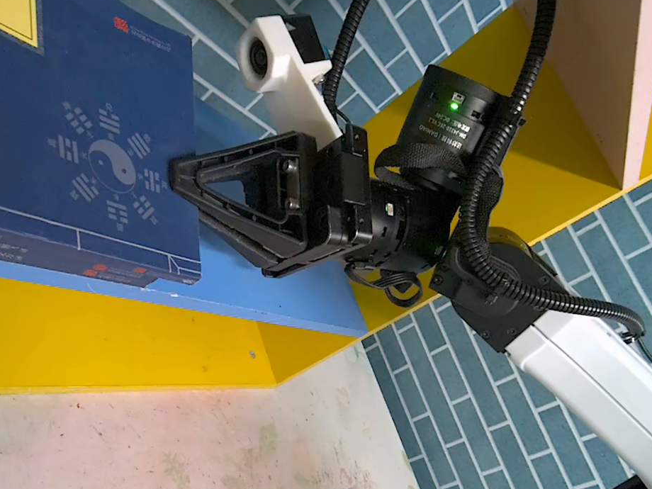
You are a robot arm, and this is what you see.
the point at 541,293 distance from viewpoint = 0.300 m
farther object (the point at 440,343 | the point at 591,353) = the point at 440,343
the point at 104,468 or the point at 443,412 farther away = the point at 443,412
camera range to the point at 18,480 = 0.278 m
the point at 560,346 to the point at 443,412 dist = 0.581 m
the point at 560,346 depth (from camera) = 0.309 m
